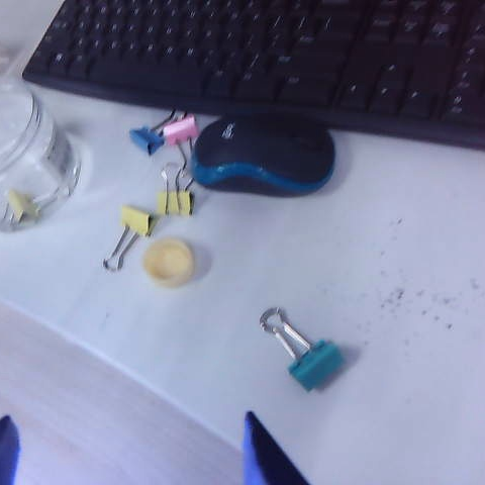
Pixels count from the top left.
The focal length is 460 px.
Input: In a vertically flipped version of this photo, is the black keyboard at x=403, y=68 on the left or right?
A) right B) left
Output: A
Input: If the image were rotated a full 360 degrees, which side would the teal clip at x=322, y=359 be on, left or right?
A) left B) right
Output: B
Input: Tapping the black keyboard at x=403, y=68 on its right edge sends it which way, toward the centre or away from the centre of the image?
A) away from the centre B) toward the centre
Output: B
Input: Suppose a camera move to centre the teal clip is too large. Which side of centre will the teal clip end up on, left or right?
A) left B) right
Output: A
